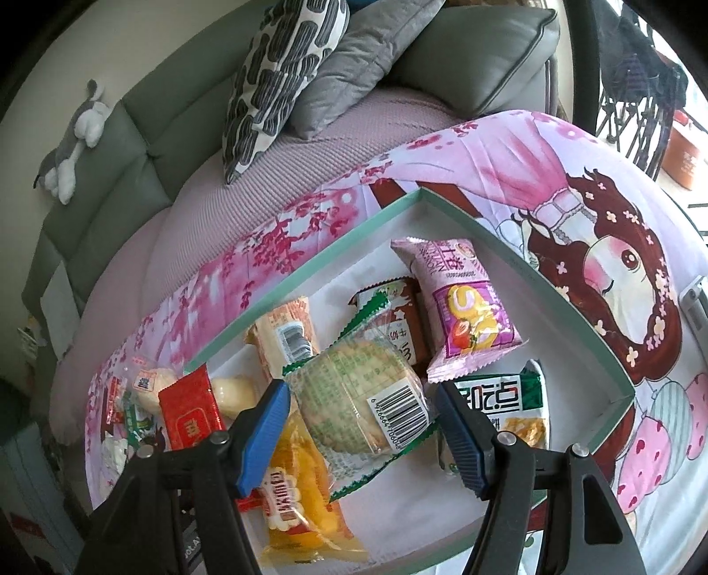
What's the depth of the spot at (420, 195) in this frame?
~221 mm
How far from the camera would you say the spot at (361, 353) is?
~115 mm
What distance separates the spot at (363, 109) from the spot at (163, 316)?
~471 mm
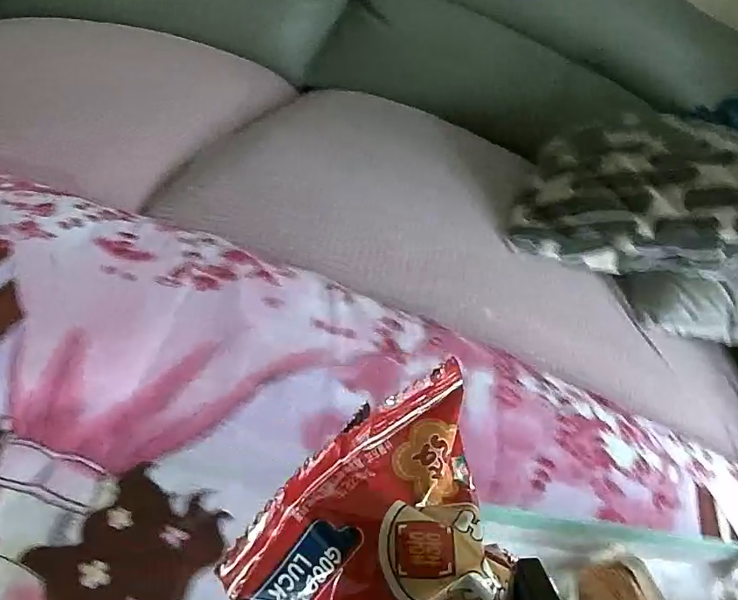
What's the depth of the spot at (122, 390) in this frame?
~279 mm
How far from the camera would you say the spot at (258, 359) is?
~330 mm
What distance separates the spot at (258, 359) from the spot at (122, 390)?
~88 mm
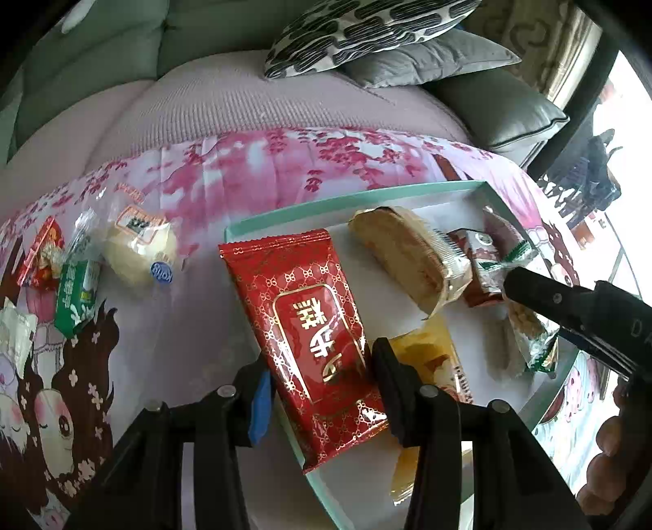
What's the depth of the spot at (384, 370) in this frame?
~95 mm
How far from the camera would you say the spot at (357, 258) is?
~192 mm
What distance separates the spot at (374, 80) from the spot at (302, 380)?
~477 mm
